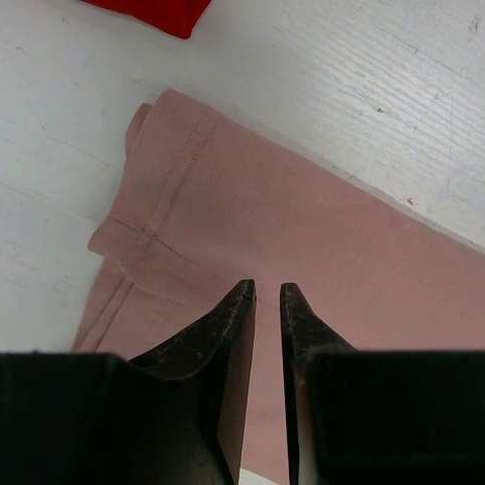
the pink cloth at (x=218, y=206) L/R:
left
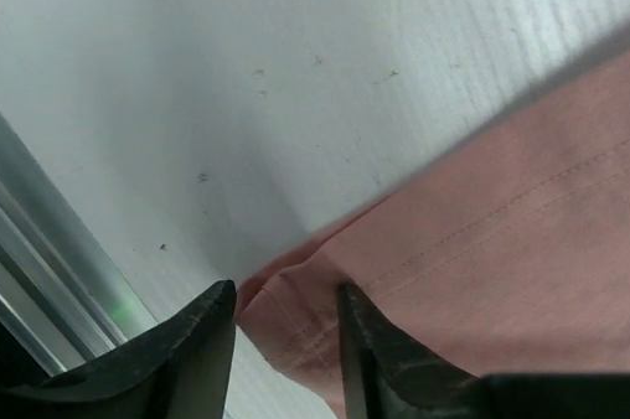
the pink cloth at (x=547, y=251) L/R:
right
